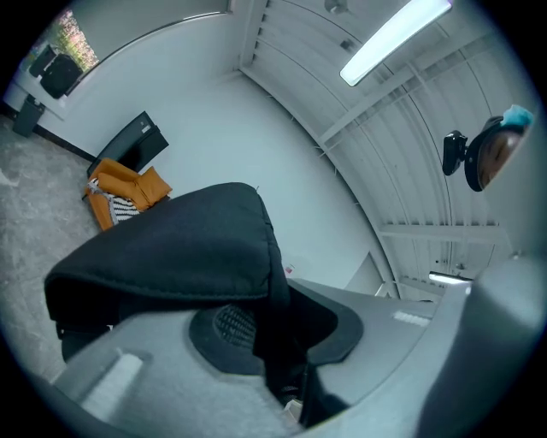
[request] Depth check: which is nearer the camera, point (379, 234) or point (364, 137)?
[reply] point (364, 137)
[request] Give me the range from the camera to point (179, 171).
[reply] 1.35 m
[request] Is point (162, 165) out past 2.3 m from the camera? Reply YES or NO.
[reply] NO
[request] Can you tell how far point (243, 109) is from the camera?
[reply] 1.59 m
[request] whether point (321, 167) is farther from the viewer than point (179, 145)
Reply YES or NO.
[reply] YES
